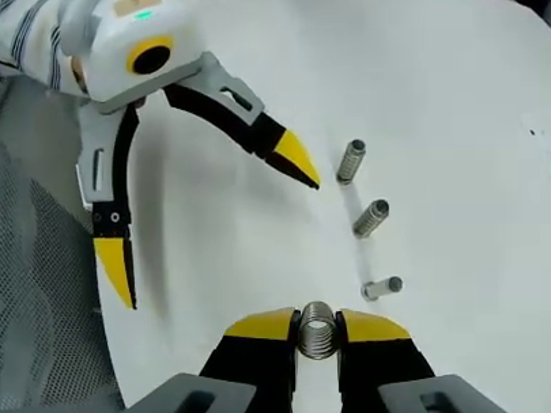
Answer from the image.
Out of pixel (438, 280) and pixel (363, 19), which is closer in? Closer: pixel (438, 280)
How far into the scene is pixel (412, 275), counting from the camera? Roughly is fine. Its depth is about 23 cm.
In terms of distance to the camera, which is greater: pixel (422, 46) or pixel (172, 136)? Pixel (422, 46) is deeper.
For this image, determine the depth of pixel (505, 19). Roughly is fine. About 43 cm.
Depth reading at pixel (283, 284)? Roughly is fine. Approximately 23 cm.
